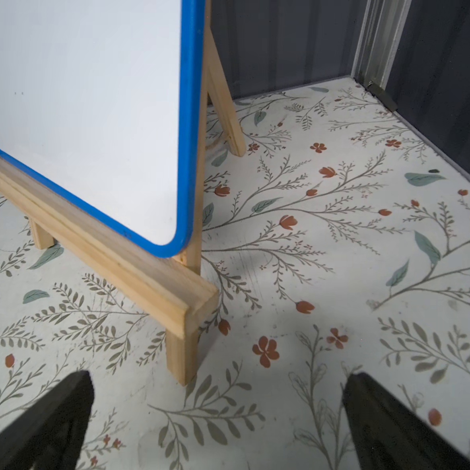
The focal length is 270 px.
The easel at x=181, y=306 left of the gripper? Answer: yes
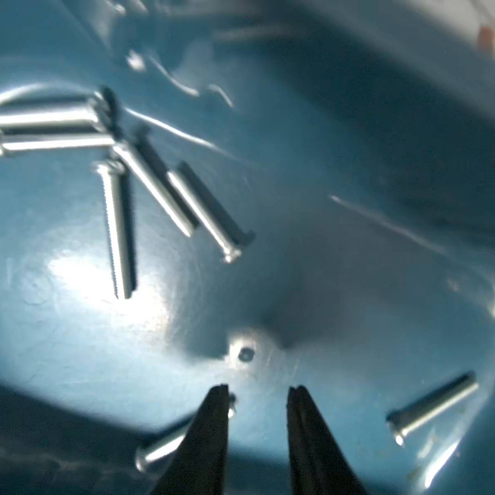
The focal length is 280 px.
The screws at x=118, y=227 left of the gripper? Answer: yes
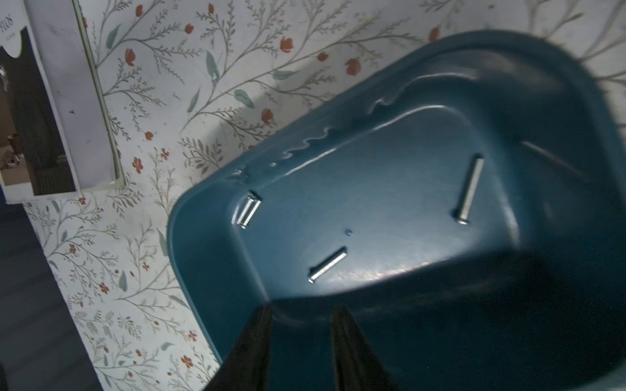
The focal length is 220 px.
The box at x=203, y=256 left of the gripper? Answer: yes
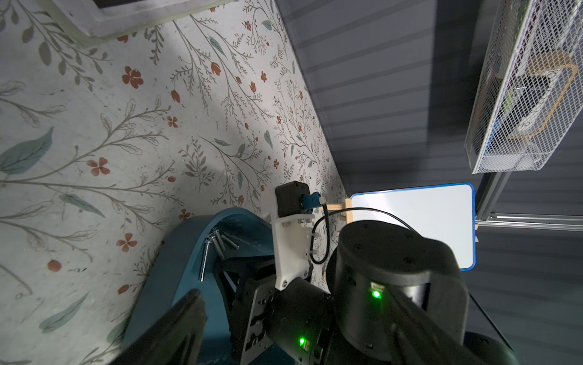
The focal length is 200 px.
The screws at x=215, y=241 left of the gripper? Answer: yes
